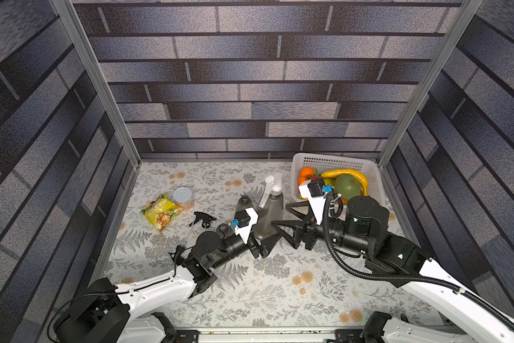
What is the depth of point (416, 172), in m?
1.037
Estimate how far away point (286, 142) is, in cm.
120.8
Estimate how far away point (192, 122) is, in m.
1.113
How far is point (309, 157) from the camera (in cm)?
111.7
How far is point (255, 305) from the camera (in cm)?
82.4
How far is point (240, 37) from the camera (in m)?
0.861
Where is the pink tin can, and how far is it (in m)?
(182, 196), 1.029 m
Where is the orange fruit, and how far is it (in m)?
(304, 171), 1.128 m
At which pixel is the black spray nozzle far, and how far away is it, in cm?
(199, 216), 102.3 cm
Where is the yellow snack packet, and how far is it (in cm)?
(160, 211), 100.6 cm
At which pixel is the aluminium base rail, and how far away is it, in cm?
(322, 342), 77.1 cm
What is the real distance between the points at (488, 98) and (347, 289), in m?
0.694
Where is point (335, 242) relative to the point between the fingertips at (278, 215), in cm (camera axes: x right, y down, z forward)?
10.7, 4.7, -8.6
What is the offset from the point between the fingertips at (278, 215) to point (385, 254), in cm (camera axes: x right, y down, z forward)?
17.8, 5.5, -14.7
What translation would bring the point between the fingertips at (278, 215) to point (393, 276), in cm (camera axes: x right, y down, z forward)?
18.6, 9.0, -16.2
